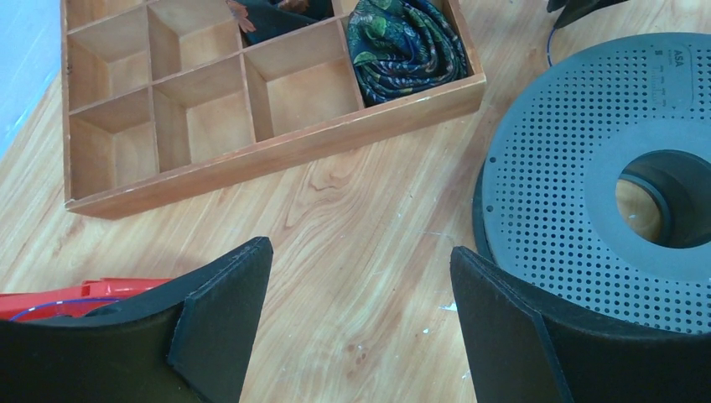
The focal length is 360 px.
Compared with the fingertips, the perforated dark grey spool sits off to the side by 147 mm right.
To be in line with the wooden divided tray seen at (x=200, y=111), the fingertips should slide 156 mm left.
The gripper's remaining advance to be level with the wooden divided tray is 203 mm.
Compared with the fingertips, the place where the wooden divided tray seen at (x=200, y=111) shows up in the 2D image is higher.
